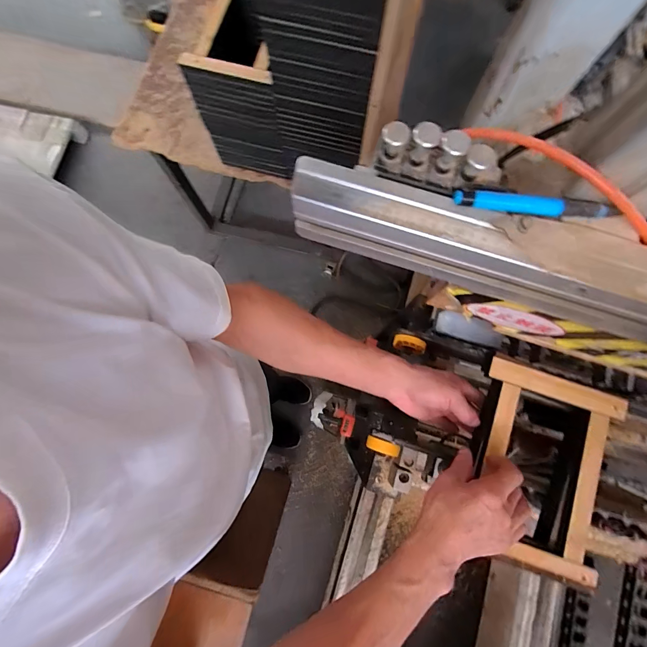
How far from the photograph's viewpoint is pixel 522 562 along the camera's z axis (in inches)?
15.65

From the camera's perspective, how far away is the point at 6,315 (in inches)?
6.34

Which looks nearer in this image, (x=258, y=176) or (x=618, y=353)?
(x=618, y=353)

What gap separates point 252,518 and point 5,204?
81.5 centimetres

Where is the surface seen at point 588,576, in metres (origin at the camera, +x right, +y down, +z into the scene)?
(0.322, 0.307, 0.397)

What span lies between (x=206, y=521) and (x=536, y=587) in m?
1.32

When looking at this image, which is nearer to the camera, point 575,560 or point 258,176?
point 575,560

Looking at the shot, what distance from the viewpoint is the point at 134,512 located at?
0.21 meters

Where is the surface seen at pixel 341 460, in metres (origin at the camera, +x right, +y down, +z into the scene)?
(0.077, 0.605, 1.441)

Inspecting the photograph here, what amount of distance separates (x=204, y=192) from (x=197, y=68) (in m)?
0.95

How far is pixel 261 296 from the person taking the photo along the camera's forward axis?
39.9 centimetres

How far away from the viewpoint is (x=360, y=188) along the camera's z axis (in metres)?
0.26

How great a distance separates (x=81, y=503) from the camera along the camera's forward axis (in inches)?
6.34

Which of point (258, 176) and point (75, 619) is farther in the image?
point (258, 176)

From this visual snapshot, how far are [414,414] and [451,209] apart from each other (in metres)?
0.30

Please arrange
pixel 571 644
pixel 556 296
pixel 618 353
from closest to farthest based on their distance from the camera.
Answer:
pixel 556 296
pixel 618 353
pixel 571 644

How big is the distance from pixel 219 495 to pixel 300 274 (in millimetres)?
1337

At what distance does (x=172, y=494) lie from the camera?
252 mm

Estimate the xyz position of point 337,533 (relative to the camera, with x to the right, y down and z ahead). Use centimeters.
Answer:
(5.7, 86.5, 134.9)

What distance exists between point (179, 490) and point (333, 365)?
0.730ft

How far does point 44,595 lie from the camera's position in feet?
0.51

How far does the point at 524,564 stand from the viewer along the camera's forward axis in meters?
0.40

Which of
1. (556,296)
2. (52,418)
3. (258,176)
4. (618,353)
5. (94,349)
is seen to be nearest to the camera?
(52,418)
